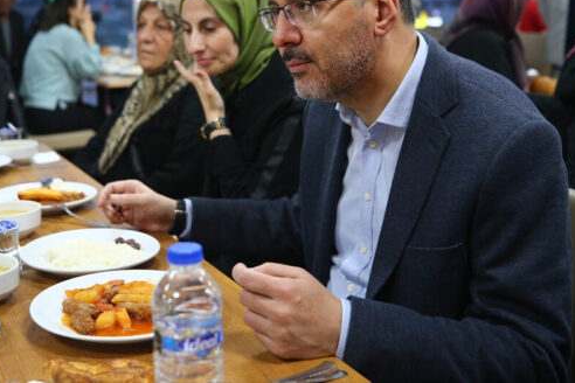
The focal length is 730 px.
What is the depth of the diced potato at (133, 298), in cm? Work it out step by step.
Edges: (111, 299), (151, 297)
Actual span ≈ 6.6 cm
Span in the image = √((151 - 111)² + (299 - 297)²) = 40 px
Distance from the camera = focal length · actual span / span in the image = 730 · 6.6 / 40 = 120.5 cm
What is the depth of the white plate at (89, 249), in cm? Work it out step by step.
Edges: (22, 260), (159, 242)
Actual span ≈ 29.4 cm
Span in the image = √((159 - 22)² + (260 - 242)²) = 138 px
Distance from the camera = focal length · actual span / span in the image = 730 · 29.4 / 138 = 155.5 cm
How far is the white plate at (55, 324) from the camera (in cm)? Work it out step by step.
Edges: (30, 316), (164, 272)
Actual span ≈ 23.9 cm
Span in the image = √((164 - 30)² + (316 - 272)²) = 141 px
Distance from the camera = focal length · actual span / span in the image = 730 · 23.9 / 141 = 123.7 cm
